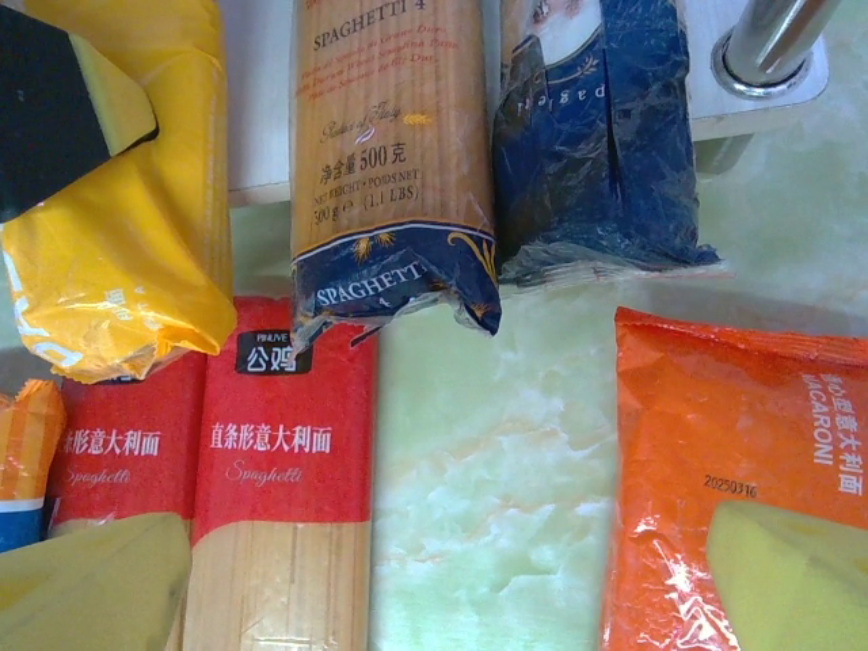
Input: Which side border of the image, right or left, has more space between it and the long narrow red-labelled spaghetti pack at pixel (281,521)?
Output: right
Input: Drawing a vertical divider line midway between the dark blue Moli Pasta pack at pixel (594,172) and the long narrow red-labelled spaghetti pack at pixel (281,521), which side of it is the dark blue Moli Pasta pack at pixel (594,172) on, right or left?
Output: right
Input: To stop the dark blue Moli Pasta pack at pixel (594,172) from being pushed sideways into the windowed spaghetti pack at pixel (393,195), which side of the dark blue Moli Pasta pack at pixel (594,172) should a stopper go on, right or left, as the camera sees it?
Output: left
Input: If the camera were centred on the yellow pack at pixel (118,265) and should pan to centre the windowed spaghetti pack at pixel (393,195), which pan direction would be an error, right or left?
Output: left
Input: For someone looking through this camera's viewfinder, is the yellow pack at pixel (118,265) on their left or right?
Output: left
